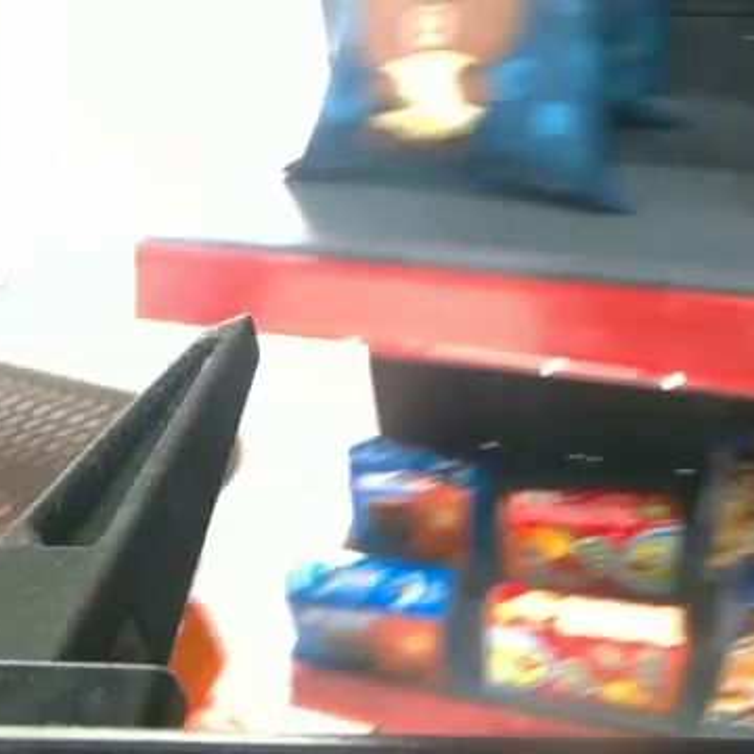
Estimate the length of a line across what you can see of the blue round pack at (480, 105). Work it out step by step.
Real size ≈ 14.3 cm
Opposite edges: (323, 105), (610, 105)
Size in the image = 610 - 323 = 287 px
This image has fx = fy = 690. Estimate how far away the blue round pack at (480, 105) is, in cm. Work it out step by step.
Depth = focal length * real size / size in the image = 690 * 14.3 / 287 = 34.4 cm
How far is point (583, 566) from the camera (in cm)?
59.9
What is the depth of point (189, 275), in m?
0.33
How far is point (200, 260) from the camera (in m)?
0.33
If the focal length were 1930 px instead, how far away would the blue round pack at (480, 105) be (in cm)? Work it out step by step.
Depth = focal length * real size / size in the image = 1930 * 14.3 / 287 = 96.2 cm
